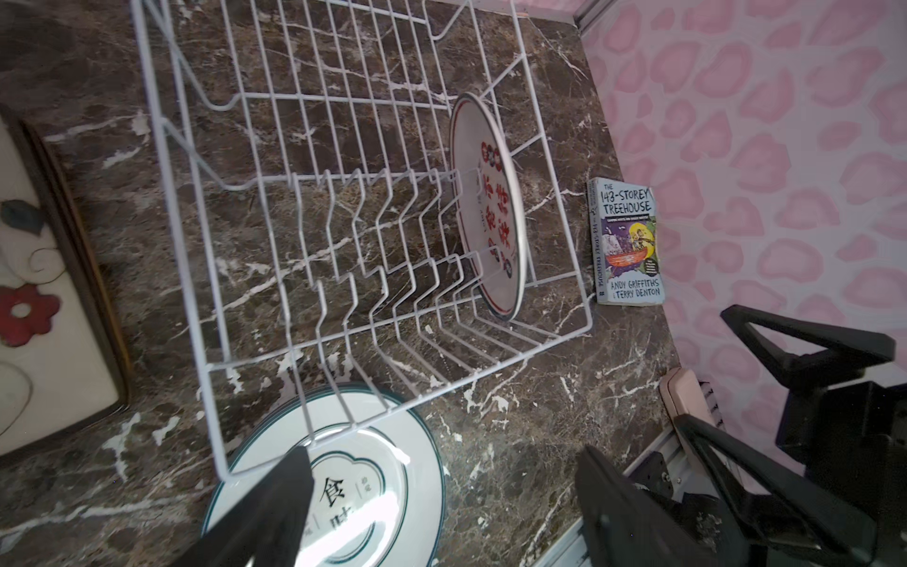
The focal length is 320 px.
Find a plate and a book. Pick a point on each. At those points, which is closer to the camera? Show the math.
Plate: at (376, 509), depth ≈ 30.3 cm
Book: at (621, 203), depth ≈ 54.4 cm
Compare the depths: 30.3 < 54.4
Answer: plate
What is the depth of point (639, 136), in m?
0.631
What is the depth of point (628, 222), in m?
0.543
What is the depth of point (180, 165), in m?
0.285
